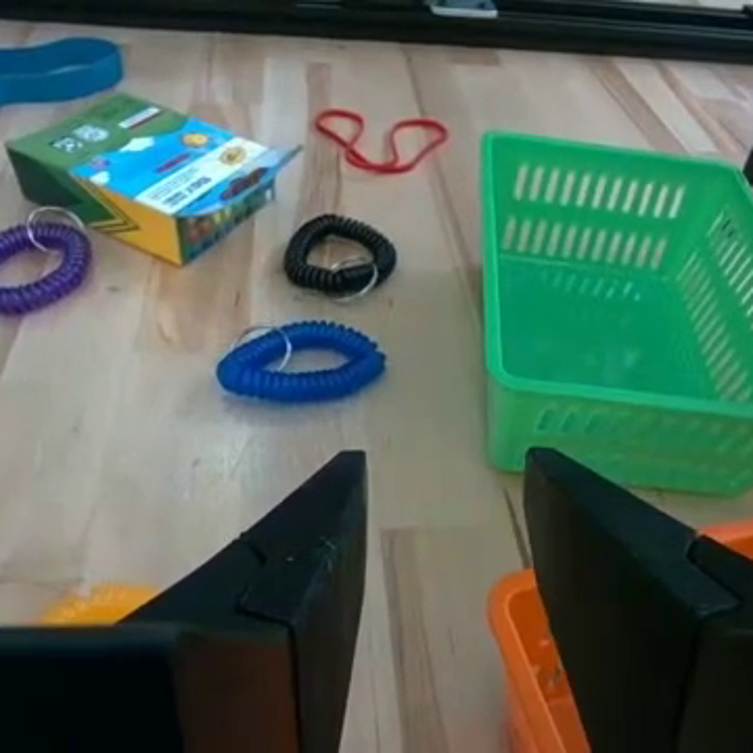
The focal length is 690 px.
Which way — left or right — should the gripper slide to line up with the blue coil at pixel column 247, row 379?
Answer:
left
From the camera's view, compared with the yellow-green crayon box at pixel column 160, row 176, is the purple coil at pixel column 19, row 300 right or left?
Answer:
left
To reach the yellow-green crayon box at pixel column 160, row 176, which vertical direction in the picture must the purple coil at pixel column 19, row 300 travel?
Answer:
up
In this image, would the yellow-green crayon box at pixel column 160, row 176 be right or left of the black coil at pixel column 346, row 281?
Answer:
left
Determine whether the blue coil at pixel column 247, row 379 is down or up from the yellow-green crayon box at pixel column 160, row 176 in the image.
Answer:
down
Would the fingertips overshoot the level of the black coil at pixel column 346, row 281 were the gripper moved 10 centimetres forward along its axis? Return a boolean.
Answer:
false
